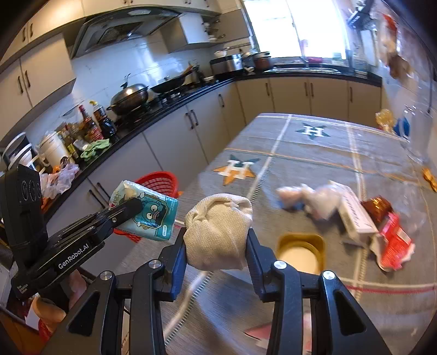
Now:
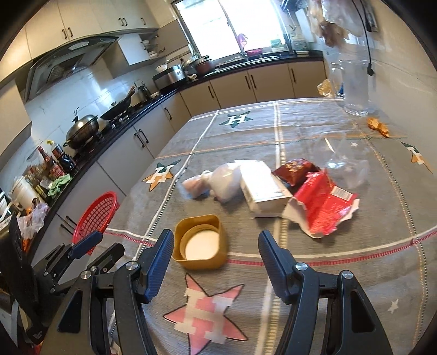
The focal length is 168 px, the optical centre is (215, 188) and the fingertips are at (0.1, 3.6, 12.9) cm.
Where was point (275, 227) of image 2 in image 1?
[358, 254]
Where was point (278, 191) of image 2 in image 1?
[368, 224]
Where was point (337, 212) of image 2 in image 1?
[400, 251]
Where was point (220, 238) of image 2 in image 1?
[319, 259]
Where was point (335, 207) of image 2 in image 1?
[399, 247]
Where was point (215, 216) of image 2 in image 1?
[318, 237]
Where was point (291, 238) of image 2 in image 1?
[368, 267]
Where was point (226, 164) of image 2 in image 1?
[329, 185]
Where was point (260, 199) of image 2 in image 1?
[360, 229]
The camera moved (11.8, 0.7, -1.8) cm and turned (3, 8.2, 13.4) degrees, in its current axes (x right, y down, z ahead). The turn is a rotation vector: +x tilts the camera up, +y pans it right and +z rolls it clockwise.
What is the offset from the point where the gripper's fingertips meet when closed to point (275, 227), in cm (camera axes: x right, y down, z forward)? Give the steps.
Match in image 1: (358, 254)
Lens distortion: too large to triangulate
Estimated depth ≈ 20.0 cm
Right of the camera ≈ 7.6 cm
Down from the camera ≈ 4.9 cm
From the fingertips = (right, down, depth) - fingertips = (7.6, 4.9, 20.0) - (0.1, 3.6, 12.9) = (7.5, 1.3, 7.1) cm
Between the fingers? no
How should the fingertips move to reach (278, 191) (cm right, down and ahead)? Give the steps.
Match in image 1: (368, 224)
Lens distortion: too large to triangulate
Estimated depth ≈ 20.0 cm
Right of the camera ≈ 7.9 cm
Down from the camera ≈ 0.3 cm
From the fingertips = (right, down, depth) - fingertips = (7.9, 0.3, 20.0) - (0.1, 3.6, 12.9) = (7.8, -3.3, 7.1) cm
Between the fingers? no
